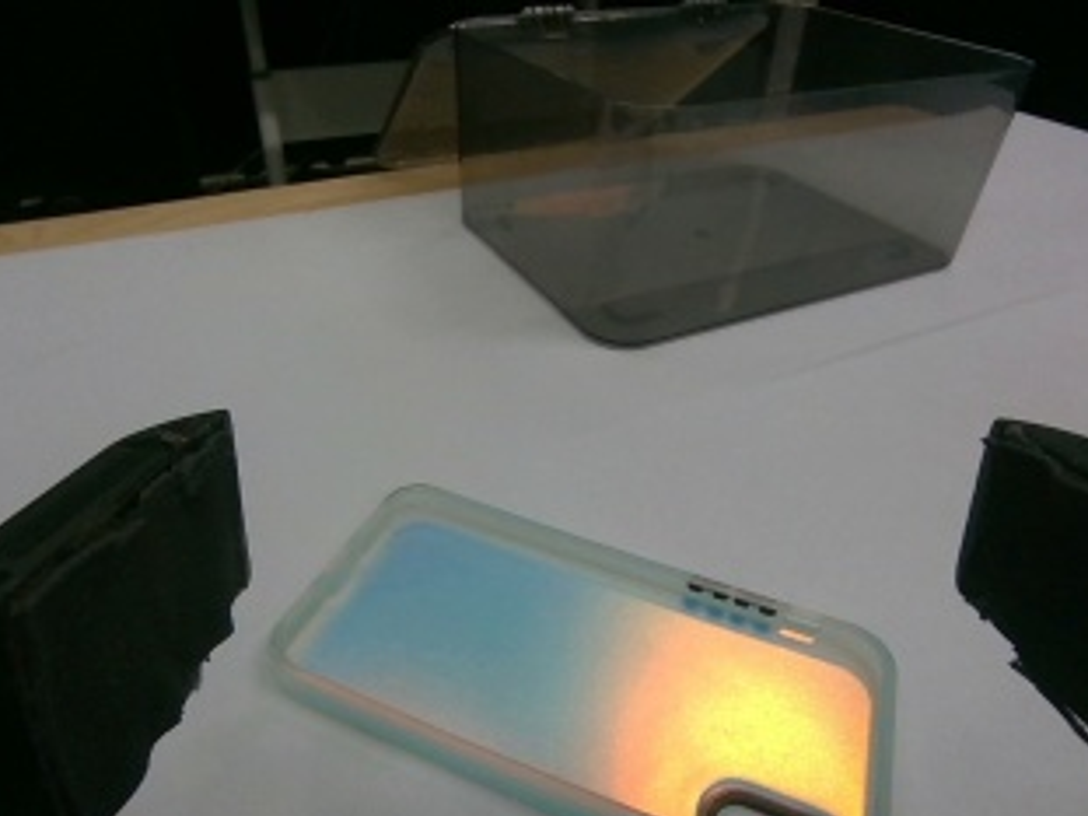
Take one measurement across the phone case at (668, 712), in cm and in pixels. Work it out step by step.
Real span ≈ 15.6 cm
Edges: (305, 594), (890, 784)
Span in pixels = √((890 − 305)² + (784 − 594)²) = 615 px
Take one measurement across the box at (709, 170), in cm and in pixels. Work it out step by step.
Real span ≈ 25.5 cm
Edges: (464, 187), (995, 152)
Span in pixels = √((995 − 464)² + (187 − 152)²) = 532 px
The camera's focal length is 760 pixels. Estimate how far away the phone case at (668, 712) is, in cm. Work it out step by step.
Depth = focal length × real span ÷ span in pixels = 760 × 15.6 ÷ 615 = 19.3 cm
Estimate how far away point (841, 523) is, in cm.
24.3
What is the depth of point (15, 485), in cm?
24.4
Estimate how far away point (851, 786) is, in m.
0.17
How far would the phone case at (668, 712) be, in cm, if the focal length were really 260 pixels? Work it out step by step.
Depth = focal length × real span ÷ span in pixels = 260 × 15.6 ÷ 615 = 6.6 cm
